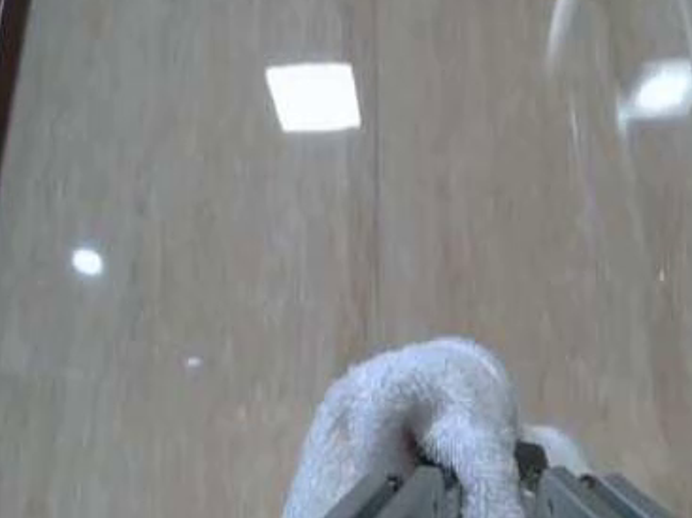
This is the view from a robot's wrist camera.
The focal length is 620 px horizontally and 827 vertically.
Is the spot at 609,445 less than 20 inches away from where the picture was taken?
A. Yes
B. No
A

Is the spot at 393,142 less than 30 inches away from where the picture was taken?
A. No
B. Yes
B

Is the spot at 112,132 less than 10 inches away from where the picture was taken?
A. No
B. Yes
A

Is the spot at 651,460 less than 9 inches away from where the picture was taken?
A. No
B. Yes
A

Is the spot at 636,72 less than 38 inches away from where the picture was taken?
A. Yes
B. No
A

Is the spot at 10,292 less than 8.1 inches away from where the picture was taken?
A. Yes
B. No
B

